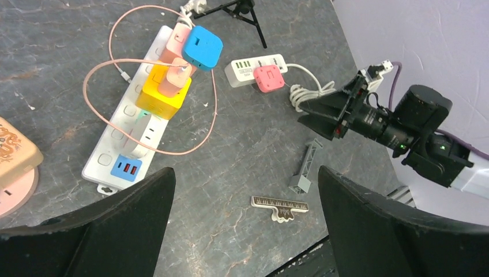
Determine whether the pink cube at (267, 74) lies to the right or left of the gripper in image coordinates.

right

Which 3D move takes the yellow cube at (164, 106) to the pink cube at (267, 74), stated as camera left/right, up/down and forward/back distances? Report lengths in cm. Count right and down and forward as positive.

(16.7, -9.2, 17.2)

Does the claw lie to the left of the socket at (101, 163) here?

nope

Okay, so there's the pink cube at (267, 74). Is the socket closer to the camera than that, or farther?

closer

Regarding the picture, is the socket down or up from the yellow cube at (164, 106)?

down

